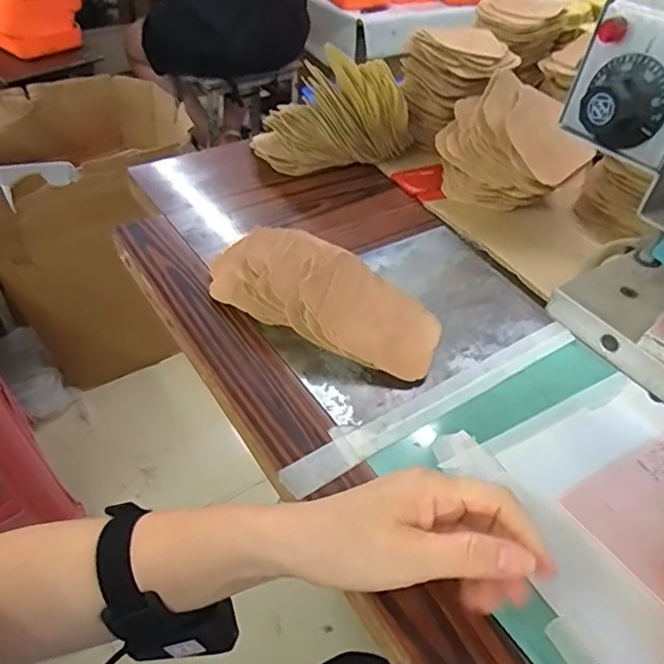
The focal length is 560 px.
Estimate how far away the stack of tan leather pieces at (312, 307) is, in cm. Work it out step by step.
Opposite edges: (218, 255), (436, 350)
Real span ≈ 19.6 cm
Span in the image = √((436 − 218)² + (350 − 255)²) = 238 px
Distance = focal length × real span ÷ span in the image = 560 × 19.6 ÷ 238 = 46.1 cm
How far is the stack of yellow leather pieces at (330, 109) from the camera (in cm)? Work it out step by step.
Opposite edges: (250, 141), (413, 140)
Real span ≈ 18.0 cm
Span in the image = √((413 − 250)² + (141 − 140)²) = 163 px
Distance = focal length × real span ÷ span in the image = 560 × 18.0 ÷ 163 = 61.8 cm
